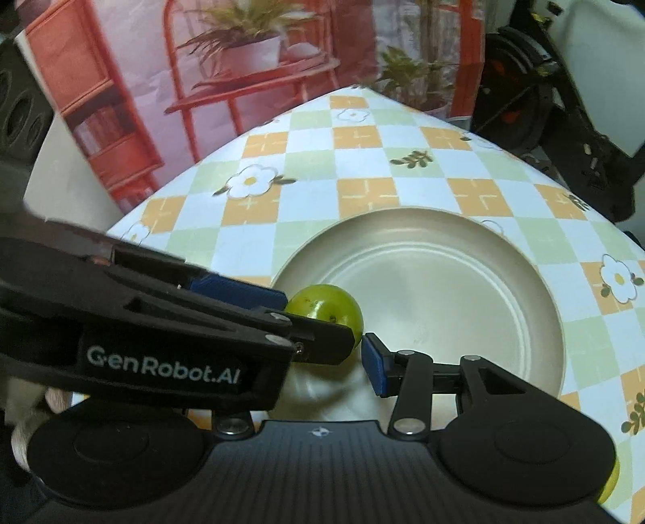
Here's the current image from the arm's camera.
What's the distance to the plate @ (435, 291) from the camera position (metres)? 0.191 m
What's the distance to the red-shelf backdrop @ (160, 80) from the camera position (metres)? 0.532 m
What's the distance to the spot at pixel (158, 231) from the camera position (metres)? 0.270 m
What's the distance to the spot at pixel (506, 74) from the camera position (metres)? 0.699 m
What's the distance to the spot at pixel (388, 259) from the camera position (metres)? 0.208 m
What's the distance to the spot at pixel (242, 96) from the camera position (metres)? 0.648 m
